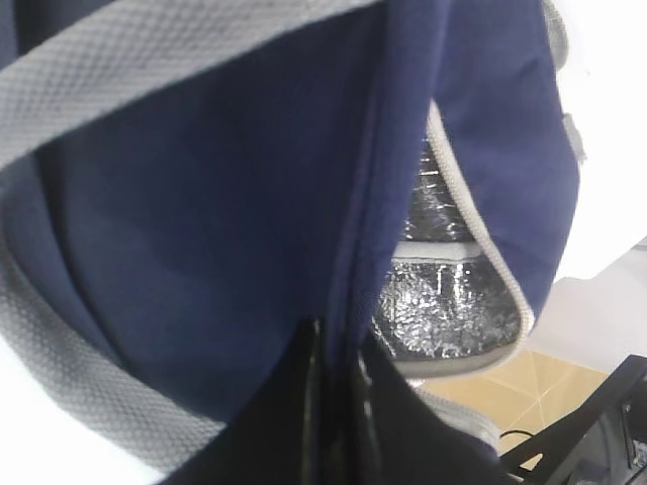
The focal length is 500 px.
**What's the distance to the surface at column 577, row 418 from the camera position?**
The range from the camera to the surface at column 577, row 418 is 0.552 m.

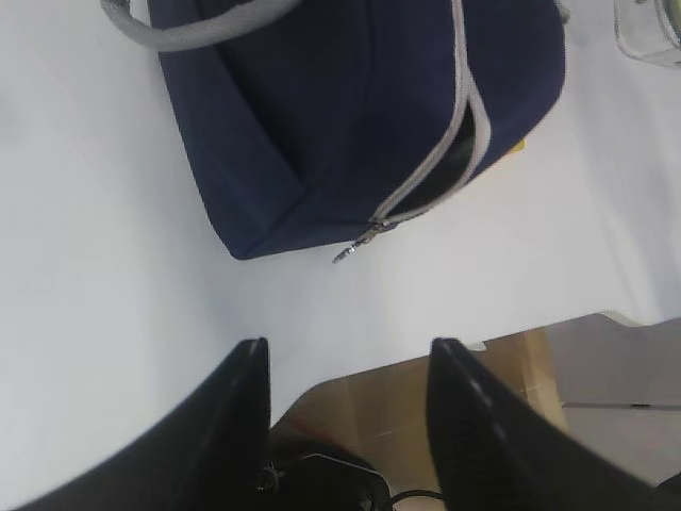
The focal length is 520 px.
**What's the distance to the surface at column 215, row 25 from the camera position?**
The range from the camera to the surface at column 215, row 25 is 0.253 m.

